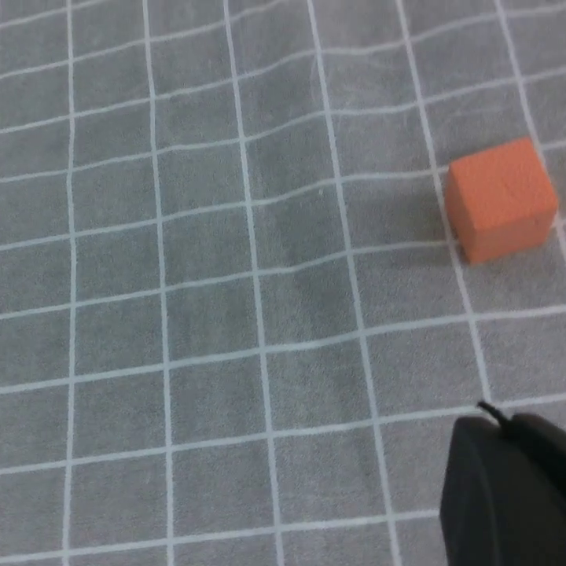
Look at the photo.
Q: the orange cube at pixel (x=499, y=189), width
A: 0.04 m
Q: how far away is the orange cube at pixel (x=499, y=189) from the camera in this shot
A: 0.30 m
